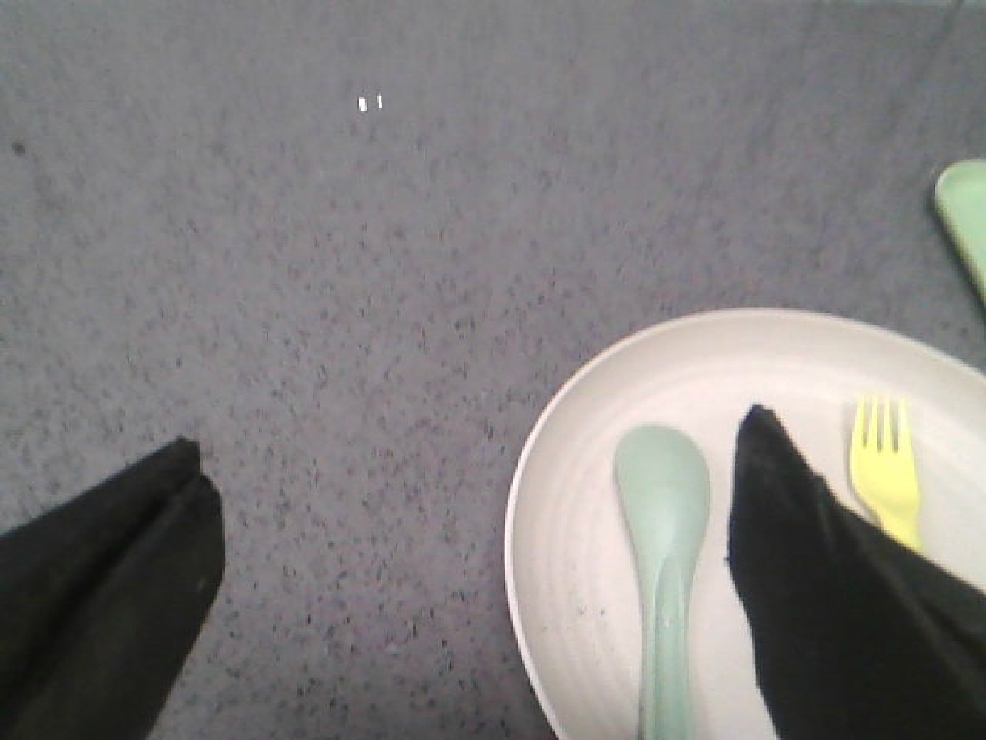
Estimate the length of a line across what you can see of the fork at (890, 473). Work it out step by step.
Physical size ≈ 2.6 cm
Opposite edges: (851, 478), (917, 470)
Size in the image = √((917 − 851)² + (478 − 470)²) = 66 px
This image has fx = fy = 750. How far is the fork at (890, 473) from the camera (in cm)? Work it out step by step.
Distance = focal length × physical size ÷ size in the image = 750 × 2.6 ÷ 66 = 29.5 cm
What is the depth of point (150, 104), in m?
0.48
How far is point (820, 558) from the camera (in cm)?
8.4
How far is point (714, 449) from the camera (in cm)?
31.7
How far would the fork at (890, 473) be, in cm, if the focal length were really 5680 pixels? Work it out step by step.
Distance = focal length × physical size ÷ size in the image = 5680 × 2.6 ÷ 66 = 223.8 cm
